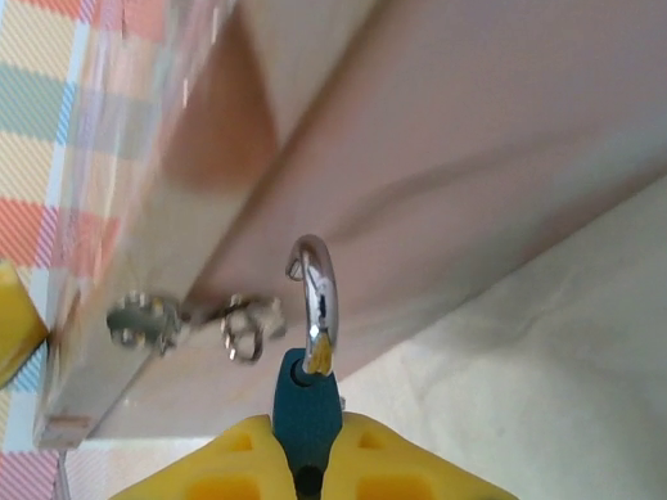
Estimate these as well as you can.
I'm trying to tell which is farther from the camera, the point at (429,399) or the point at (573,374).
a: the point at (429,399) b: the point at (573,374)
=> a
how far is it the point at (480,309) to the point at (506,91)
a: 4.0 cm b: 6.9 cm c: 2.4 cm
=> b
what depth is the point at (192,248) at
a: 4.2 cm b: 1.0 cm c: 8.4 cm d: 2.1 cm
=> c
What's the distance to the point at (480,309) from the camera position?
a: 21.8 cm b: 7.2 cm c: 12.5 cm
=> c
Need to know how much deeper the point at (80,361) is than the point at (506,91).
a: 12.3 cm b: 7.7 cm c: 4.8 cm d: 3.0 cm
=> c
I'd like the distance from the camera to the point at (623,181).
a: 9.4 cm b: 5.7 cm
=> a
Measure how far the point at (623,181) and the point at (192,248) are from each other.
a: 14.1 cm b: 7.8 cm
=> b
how far between the point at (80,361) and the point at (429,399)
a: 17.6 cm b: 8.8 cm c: 34.8 cm d: 4.5 cm
=> b
